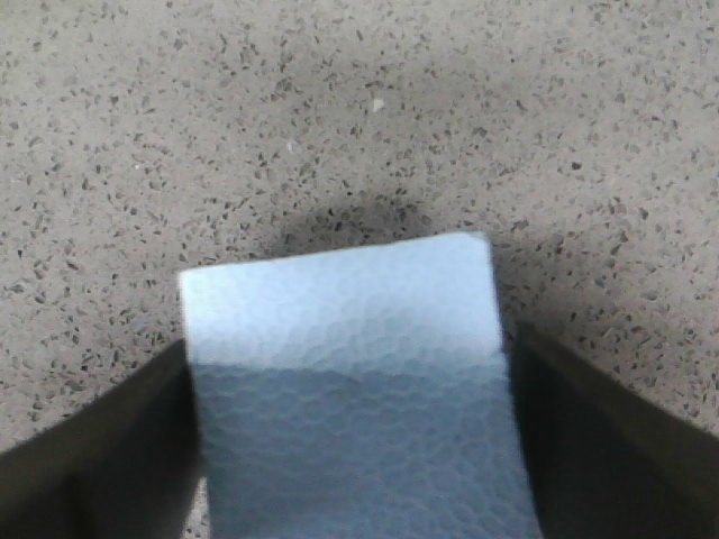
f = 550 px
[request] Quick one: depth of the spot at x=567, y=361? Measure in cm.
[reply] 9.6 cm
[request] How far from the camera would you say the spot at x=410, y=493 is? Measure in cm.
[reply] 9.6 cm
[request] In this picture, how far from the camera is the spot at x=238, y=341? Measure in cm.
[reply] 10.0 cm
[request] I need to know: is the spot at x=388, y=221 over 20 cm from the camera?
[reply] No
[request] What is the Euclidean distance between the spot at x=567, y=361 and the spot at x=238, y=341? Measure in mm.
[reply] 58 mm
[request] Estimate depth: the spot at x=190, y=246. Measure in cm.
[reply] 16.5 cm
